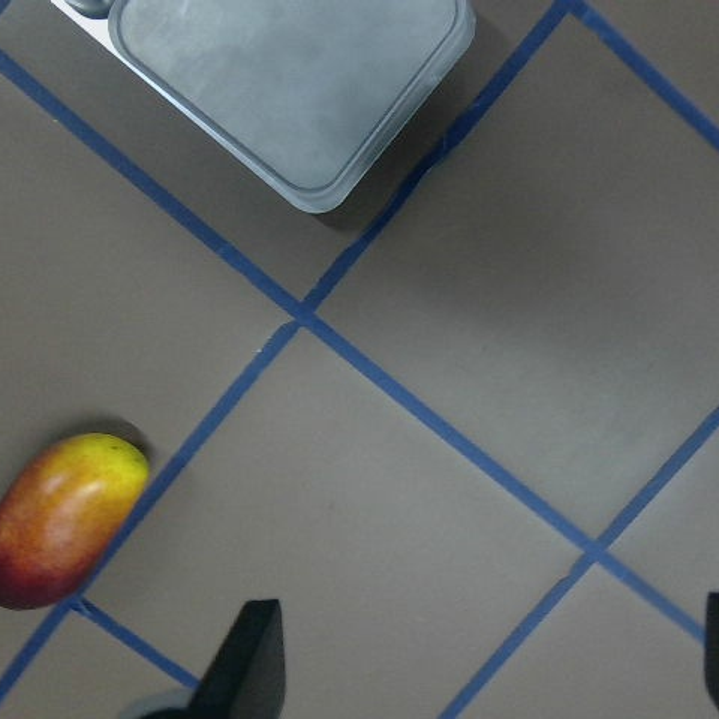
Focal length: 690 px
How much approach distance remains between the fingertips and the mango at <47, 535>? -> I'd say 21.4cm.
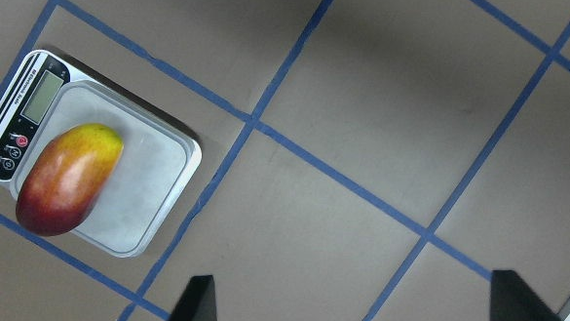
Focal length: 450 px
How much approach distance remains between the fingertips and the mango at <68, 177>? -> I'd say 23.5cm.
